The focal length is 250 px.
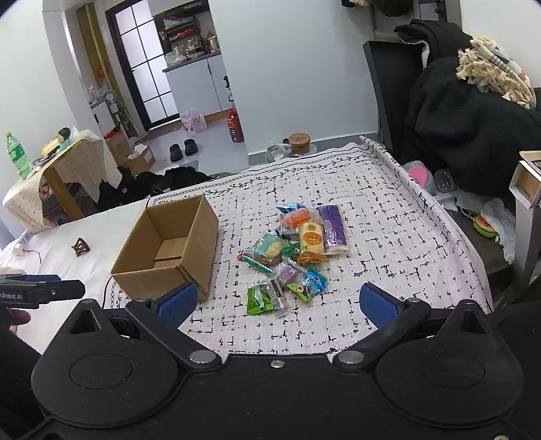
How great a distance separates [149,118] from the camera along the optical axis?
117.91 inches

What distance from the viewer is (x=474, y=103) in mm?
348

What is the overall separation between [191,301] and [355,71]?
1.658 metres

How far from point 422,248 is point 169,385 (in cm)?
44.3

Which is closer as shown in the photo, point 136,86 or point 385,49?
point 385,49

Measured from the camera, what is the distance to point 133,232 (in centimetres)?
47.9

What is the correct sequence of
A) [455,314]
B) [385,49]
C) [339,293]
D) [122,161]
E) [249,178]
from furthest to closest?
[122,161] → [249,178] → [385,49] → [339,293] → [455,314]

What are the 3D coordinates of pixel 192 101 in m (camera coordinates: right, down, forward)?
(-0.945, -1.352, 2.475)

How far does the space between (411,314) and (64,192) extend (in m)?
1.410

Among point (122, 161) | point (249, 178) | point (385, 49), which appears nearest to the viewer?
point (385, 49)

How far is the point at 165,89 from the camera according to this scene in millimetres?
2747

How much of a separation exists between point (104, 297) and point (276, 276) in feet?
1.333

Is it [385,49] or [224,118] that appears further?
[224,118]

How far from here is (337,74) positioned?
1.352 meters

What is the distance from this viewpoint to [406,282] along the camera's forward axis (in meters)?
0.362

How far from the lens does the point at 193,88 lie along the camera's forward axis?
237.8cm

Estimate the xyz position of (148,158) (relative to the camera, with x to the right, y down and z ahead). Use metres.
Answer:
(-1.178, -0.589, 2.041)

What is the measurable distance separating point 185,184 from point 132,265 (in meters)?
0.984

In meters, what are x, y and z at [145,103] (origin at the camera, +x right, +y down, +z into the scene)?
(-1.808, -1.627, 2.836)

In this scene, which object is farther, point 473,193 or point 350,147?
point 350,147

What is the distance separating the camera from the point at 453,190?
1.640ft

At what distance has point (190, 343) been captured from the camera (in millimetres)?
61

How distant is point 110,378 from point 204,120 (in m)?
2.762
